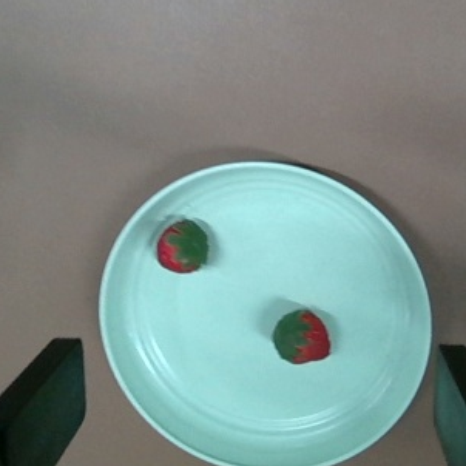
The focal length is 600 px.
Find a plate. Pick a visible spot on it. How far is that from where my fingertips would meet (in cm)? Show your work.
Where the fingertips would meet: pixel (260, 377), depth ≈ 16.4 cm
Plate: pixel (168, 391), depth ≈ 38.2 cm
Ahead = object depth - fingertip depth = 38.2 - 16.4 = 21.8 cm
Right of the fingertips ≈ -7.2 cm
Down from the fingertips ≈ 9.1 cm
Distance = √(ahead² + right² + down²) = √(21.8² + (-7.2)² + 9.1²) = 24.7 cm
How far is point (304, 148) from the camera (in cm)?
35.7
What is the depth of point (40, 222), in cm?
38.2
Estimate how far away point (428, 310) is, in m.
0.341
